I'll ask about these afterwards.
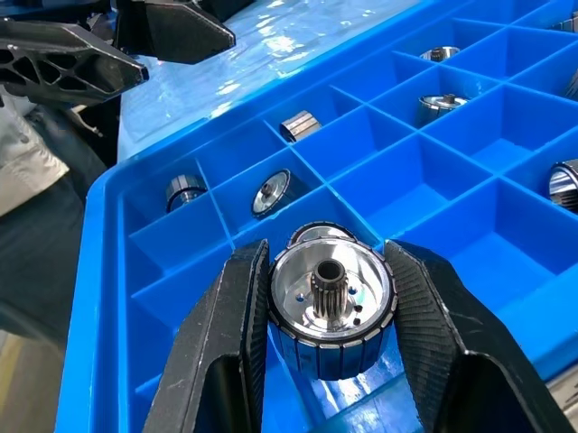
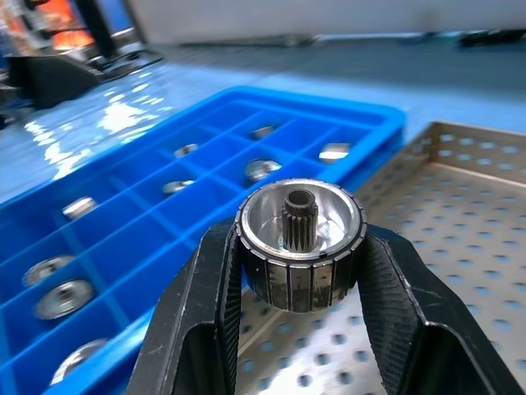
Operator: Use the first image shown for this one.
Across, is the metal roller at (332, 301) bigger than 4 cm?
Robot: no
